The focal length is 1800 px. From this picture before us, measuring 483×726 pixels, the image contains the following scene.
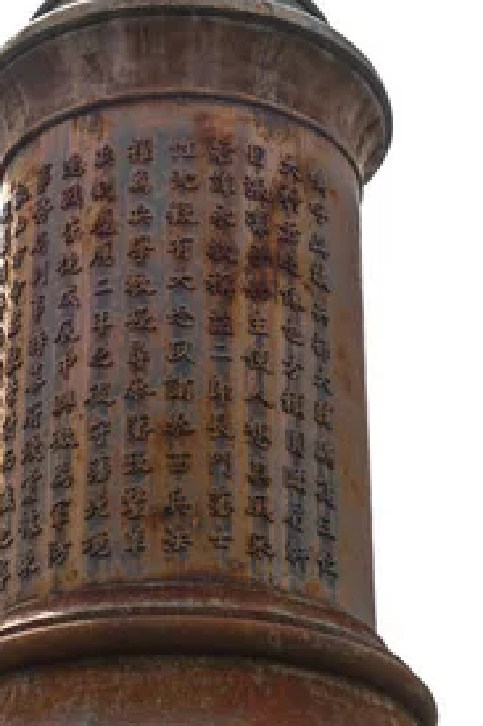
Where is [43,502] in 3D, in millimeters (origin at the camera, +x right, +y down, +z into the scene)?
(-719, 507, 6558)

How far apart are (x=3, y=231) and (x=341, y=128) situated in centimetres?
147

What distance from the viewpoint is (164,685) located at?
6.03 m

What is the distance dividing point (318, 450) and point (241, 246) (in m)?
0.82

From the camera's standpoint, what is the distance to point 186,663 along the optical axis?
20.0 feet

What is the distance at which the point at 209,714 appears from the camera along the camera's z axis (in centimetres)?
596

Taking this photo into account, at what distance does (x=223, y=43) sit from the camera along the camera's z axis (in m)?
7.13

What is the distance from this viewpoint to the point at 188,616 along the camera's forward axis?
607cm

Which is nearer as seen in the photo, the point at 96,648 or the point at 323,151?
the point at 96,648

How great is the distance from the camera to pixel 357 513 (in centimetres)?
685

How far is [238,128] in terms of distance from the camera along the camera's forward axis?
7.04 meters

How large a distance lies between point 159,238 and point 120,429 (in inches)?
30.5

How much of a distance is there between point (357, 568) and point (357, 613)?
166mm

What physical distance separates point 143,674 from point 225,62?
8.17 ft

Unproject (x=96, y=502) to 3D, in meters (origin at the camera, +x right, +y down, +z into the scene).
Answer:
(-0.52, 0.50, 6.43)

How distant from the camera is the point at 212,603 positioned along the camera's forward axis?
616 centimetres

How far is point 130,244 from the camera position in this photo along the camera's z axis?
267 inches

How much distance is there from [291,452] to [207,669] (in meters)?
0.91

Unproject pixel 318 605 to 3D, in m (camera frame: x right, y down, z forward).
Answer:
(0.27, 0.85, 6.44)
